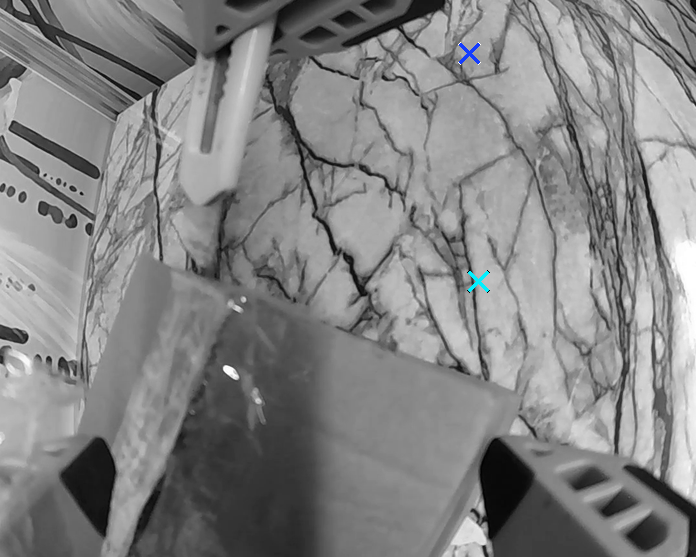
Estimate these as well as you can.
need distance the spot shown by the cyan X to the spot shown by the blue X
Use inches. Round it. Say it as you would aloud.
Seven inches.
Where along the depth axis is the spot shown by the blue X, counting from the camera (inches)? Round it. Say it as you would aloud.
Twelve inches.
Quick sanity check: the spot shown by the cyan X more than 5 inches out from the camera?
Yes.
